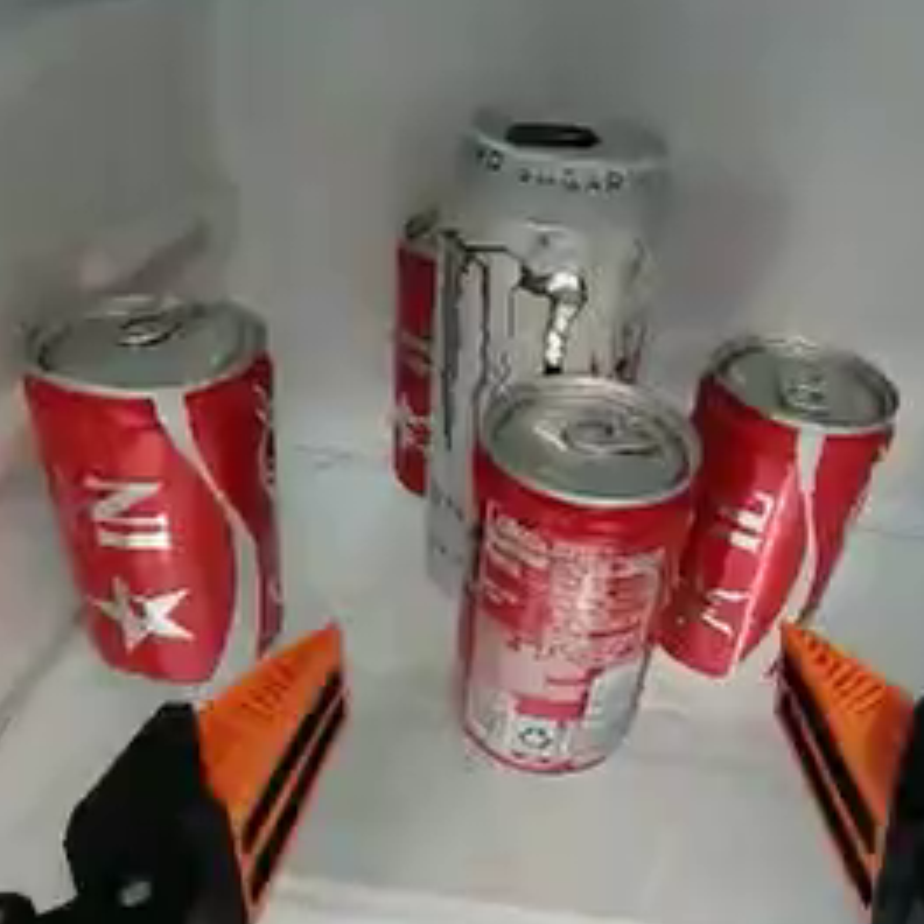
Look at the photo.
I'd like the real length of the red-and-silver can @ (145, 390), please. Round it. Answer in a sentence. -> I'd put the red-and-silver can @ (145, 390) at 11 centimeters.
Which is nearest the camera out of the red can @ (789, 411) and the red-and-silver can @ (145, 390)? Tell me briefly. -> Should be the red-and-silver can.
